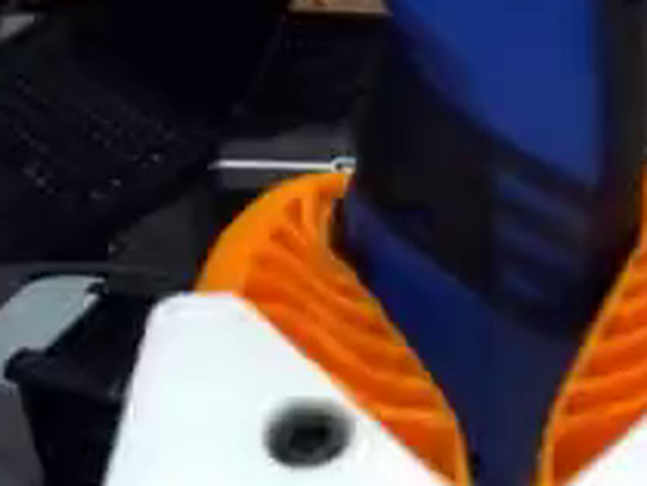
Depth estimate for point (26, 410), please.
0.411 meters

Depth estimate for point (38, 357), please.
0.410 meters

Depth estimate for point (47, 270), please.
0.449 meters

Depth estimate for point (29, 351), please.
0.415 meters

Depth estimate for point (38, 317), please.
0.428 meters

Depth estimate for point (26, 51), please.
1.069 meters

